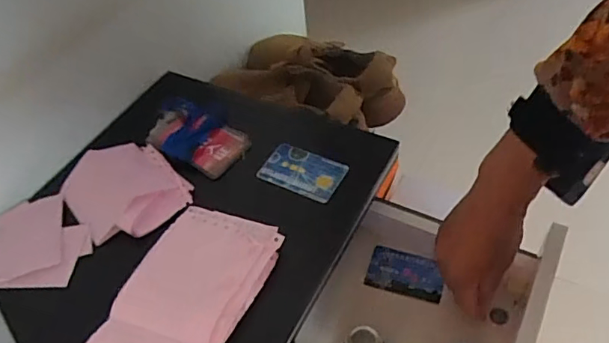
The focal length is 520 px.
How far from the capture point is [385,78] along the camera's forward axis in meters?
0.719

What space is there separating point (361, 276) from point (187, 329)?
232 mm

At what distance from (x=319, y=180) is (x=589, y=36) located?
0.905 ft

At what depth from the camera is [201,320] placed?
0.433m

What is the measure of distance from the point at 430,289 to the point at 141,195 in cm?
32.8

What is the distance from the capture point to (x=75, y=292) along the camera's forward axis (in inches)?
19.29

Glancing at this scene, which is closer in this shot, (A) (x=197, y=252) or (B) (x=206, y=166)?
(A) (x=197, y=252)

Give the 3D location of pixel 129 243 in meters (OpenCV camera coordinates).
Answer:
(-0.171, 0.070, 0.507)

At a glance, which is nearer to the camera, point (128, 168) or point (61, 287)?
point (61, 287)

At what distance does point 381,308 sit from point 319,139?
20.7 cm

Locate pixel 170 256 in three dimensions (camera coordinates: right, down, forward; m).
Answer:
(-0.125, 0.079, 0.483)

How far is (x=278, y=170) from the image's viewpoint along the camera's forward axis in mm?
559

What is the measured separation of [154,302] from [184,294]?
0.026m

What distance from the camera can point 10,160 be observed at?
109.2cm

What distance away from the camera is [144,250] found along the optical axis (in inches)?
19.72

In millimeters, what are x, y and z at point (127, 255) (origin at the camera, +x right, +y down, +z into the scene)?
(-171, 81, 502)

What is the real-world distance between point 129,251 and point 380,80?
1.321ft

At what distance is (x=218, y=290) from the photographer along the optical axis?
0.448 m

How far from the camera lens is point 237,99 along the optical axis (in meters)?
0.628

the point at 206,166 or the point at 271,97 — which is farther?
the point at 271,97

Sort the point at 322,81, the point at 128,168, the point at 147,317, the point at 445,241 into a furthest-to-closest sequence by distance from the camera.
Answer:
the point at 322,81 > the point at 128,168 > the point at 445,241 > the point at 147,317

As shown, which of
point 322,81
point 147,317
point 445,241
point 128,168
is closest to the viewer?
point 147,317

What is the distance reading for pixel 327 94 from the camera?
727mm
